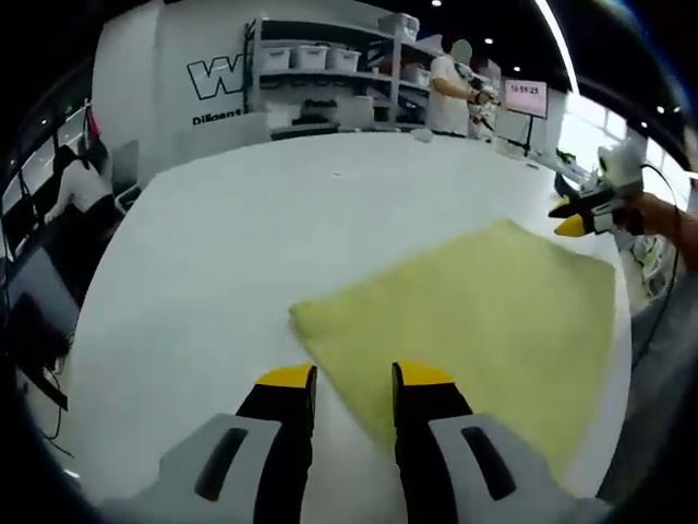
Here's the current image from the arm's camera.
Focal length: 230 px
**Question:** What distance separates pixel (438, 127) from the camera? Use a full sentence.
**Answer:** Measured from the camera, pixel (438, 127) is 137.0 cm away.

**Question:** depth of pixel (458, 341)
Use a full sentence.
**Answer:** Seen from the camera, pixel (458, 341) lies at a depth of 15.2 cm.

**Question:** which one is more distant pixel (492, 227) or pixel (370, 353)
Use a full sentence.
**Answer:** Of pixel (492, 227) and pixel (370, 353), the more remote from the camera is pixel (492, 227).

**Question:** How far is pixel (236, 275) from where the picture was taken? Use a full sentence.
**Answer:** The camera depth at pixel (236, 275) is 20.2 cm.

